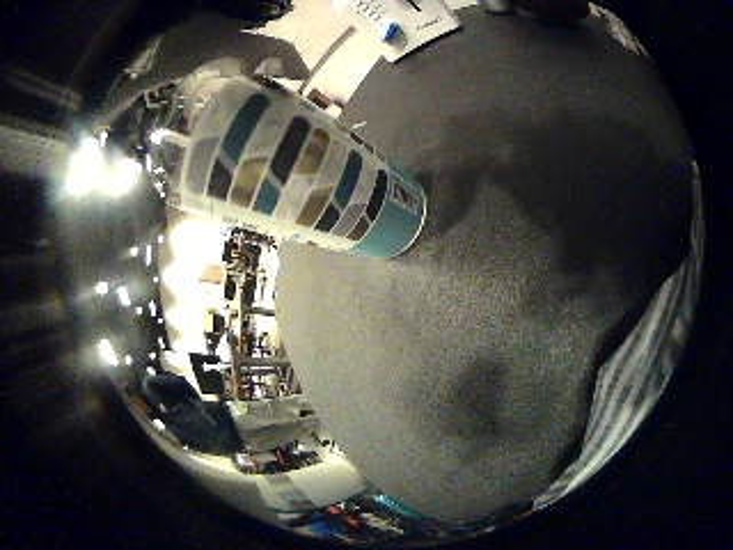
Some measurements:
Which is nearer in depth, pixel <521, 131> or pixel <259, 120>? Pixel <259, 120>.
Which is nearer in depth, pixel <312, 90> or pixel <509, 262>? Pixel <509, 262>.
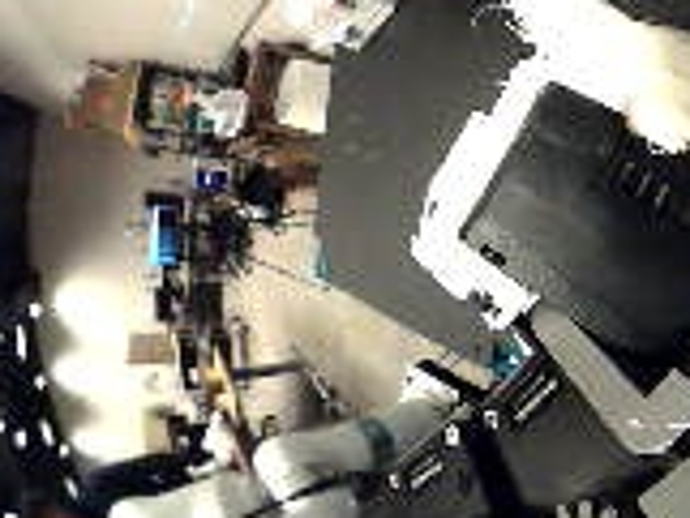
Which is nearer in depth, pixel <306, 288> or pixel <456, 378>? Pixel <456, 378>.
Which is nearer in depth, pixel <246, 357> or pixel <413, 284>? Pixel <413, 284>.
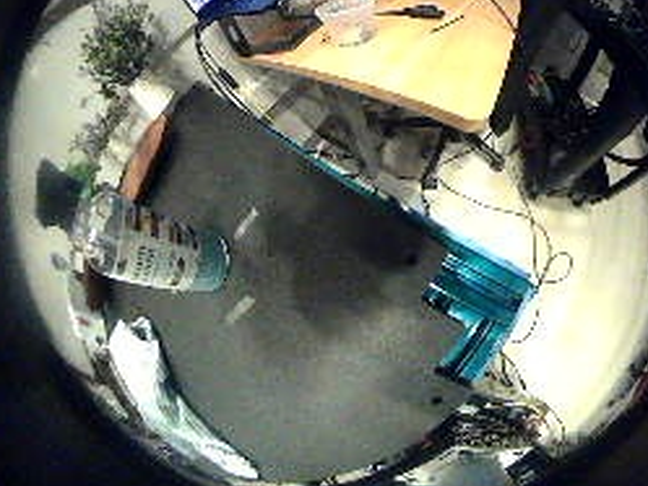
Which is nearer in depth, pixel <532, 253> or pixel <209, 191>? Pixel <209, 191>.
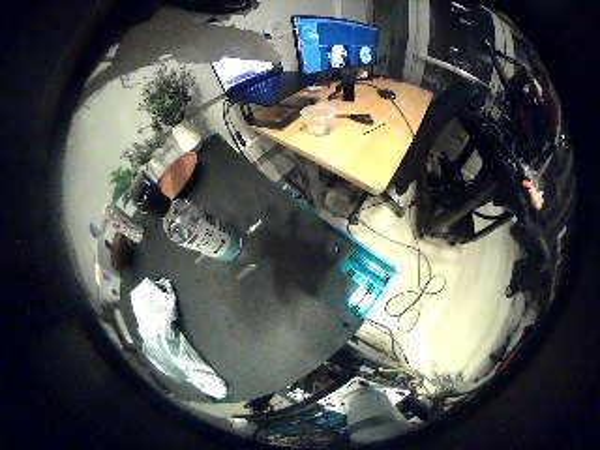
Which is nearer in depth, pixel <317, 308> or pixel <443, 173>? Pixel <317, 308>.
